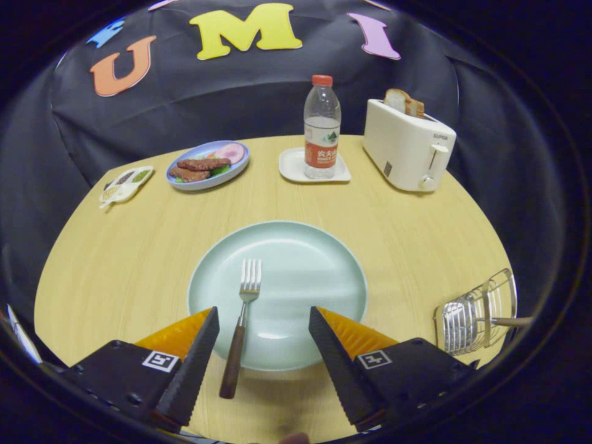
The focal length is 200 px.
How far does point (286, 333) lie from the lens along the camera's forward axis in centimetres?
18.6

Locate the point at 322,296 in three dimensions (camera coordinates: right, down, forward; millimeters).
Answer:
(34, 100, 217)

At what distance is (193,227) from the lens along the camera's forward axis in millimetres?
300

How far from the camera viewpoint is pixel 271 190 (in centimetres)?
36.6

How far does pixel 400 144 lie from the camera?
11.50 inches

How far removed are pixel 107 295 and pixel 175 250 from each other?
16.6cm

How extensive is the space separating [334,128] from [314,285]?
272mm

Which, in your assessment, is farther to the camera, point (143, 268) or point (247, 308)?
point (143, 268)

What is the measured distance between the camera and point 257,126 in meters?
0.59

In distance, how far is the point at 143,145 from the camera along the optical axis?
1.734 ft

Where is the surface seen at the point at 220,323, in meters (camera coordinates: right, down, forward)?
(-0.081, 0.133, 0.186)

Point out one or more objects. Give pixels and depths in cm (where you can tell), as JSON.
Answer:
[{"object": "white toaster", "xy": [407, 145], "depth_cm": 27.9}, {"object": "water bottle", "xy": [322, 126]}, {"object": "pale green plate", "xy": [321, 271], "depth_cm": 24.0}, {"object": "wire cutlery holder", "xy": [466, 317]}, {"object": "handle-like shaft", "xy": [512, 321]}, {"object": "small sauce dish", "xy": [126, 183], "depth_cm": 38.3}]

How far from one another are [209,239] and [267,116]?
523 millimetres

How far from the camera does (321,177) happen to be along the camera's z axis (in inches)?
14.88

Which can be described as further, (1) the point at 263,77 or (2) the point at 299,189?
(1) the point at 263,77

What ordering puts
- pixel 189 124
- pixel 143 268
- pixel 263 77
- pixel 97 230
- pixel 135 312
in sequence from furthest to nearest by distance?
pixel 189 124, pixel 263 77, pixel 97 230, pixel 143 268, pixel 135 312

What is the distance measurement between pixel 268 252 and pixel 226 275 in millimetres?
66

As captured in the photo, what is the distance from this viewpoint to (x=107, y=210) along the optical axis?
1.081 feet
